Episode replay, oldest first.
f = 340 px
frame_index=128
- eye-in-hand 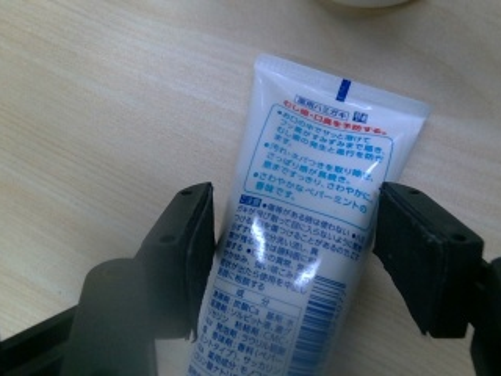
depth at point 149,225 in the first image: 5 inches
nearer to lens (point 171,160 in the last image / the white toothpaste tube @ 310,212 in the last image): the white toothpaste tube @ 310,212 in the last image
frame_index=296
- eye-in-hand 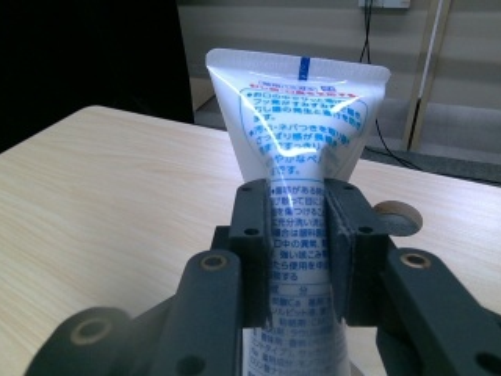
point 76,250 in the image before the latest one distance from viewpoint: 5 inches
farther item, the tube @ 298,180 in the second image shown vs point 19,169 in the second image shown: point 19,169 in the second image shown
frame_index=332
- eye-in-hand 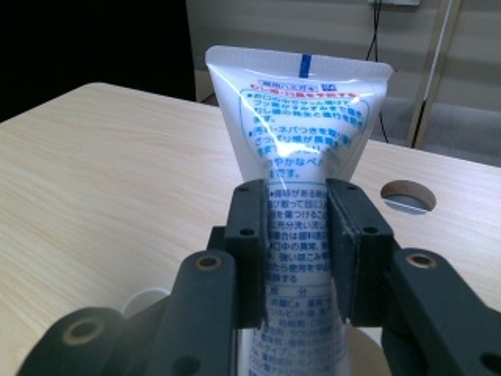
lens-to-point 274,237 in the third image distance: 4 inches
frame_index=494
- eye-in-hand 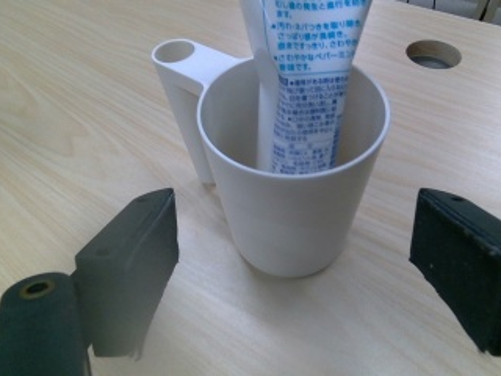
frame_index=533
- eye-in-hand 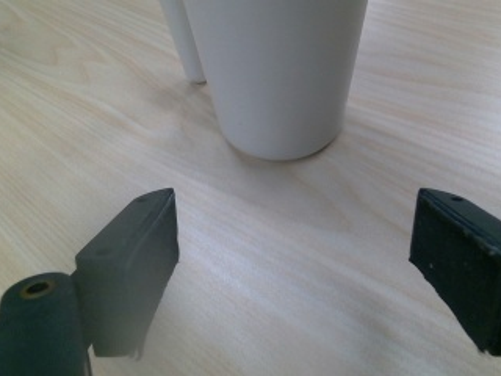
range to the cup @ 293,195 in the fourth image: 5 inches
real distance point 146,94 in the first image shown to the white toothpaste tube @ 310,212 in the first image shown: 3 inches
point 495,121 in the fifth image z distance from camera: 7 inches
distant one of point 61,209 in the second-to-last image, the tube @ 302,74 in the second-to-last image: point 61,209 in the second-to-last image
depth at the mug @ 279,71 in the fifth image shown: 5 inches
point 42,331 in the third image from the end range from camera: 10 inches
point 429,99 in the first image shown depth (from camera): 5 inches
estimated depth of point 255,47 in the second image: 59 inches
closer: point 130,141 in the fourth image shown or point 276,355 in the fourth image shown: point 276,355 in the fourth image shown
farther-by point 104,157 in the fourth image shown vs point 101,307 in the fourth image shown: 8 inches
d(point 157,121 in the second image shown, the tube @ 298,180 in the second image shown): 19 inches
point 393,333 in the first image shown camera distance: 5 inches
